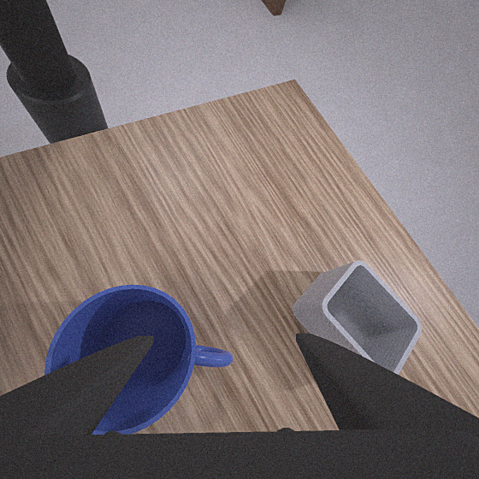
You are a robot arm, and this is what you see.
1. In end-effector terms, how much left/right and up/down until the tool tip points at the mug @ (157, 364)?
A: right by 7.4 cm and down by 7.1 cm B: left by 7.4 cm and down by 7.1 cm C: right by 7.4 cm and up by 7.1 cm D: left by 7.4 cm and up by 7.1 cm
B
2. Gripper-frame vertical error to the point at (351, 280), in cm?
up by 0.4 cm
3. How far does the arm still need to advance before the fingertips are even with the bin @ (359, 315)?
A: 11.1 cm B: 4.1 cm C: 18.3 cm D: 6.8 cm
C
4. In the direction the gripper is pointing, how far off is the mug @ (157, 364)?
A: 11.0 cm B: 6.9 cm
A
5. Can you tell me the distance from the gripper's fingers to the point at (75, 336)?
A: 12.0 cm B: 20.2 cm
A
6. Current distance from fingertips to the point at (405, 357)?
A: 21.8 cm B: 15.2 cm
A
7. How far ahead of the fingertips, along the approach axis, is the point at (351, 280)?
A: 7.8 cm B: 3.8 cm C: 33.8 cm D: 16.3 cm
D
